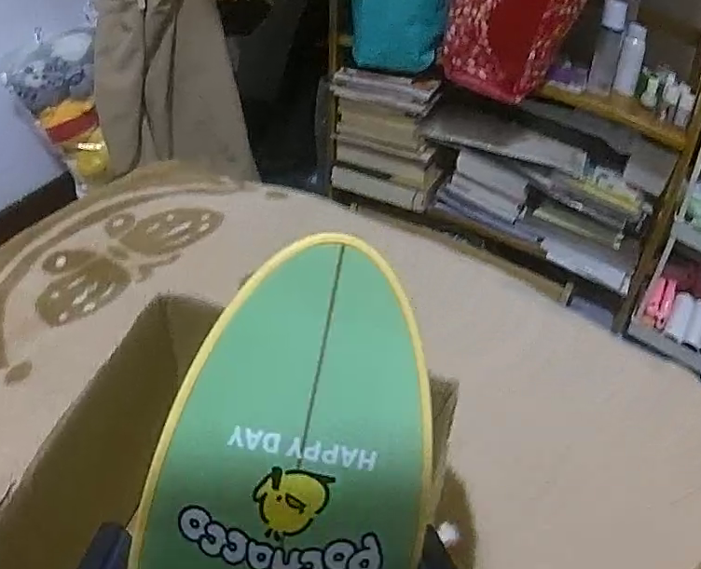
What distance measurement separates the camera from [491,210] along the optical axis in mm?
1120

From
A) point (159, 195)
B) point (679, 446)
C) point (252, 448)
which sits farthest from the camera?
point (159, 195)

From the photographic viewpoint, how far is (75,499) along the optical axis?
0.702 feet

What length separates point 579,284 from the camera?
1116mm

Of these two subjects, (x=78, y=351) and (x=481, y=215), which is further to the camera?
(x=481, y=215)

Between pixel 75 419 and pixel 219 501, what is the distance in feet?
0.46

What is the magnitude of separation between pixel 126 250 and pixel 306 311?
16.64 inches

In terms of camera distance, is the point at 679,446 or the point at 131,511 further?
the point at 679,446

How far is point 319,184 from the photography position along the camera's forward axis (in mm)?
1252

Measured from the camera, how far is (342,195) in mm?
1246

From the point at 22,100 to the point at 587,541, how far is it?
1.19 meters

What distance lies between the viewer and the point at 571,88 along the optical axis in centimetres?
93.1

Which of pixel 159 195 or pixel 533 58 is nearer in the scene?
pixel 159 195

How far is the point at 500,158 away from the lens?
41.65 inches

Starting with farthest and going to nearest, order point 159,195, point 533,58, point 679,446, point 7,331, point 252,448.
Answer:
point 533,58 > point 159,195 > point 7,331 > point 679,446 > point 252,448

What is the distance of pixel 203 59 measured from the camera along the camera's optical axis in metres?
1.05

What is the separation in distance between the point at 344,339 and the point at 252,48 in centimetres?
116.4

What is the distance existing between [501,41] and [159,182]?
579 mm

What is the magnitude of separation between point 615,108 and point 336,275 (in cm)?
97.0

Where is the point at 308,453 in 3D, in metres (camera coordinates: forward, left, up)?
(0.101, 0.007, -0.031)

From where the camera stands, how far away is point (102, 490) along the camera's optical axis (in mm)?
238

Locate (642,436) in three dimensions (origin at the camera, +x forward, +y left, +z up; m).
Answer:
(0.365, -0.213, -0.098)

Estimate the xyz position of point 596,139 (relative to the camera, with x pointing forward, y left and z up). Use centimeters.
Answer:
(100.9, -47.1, 29.1)
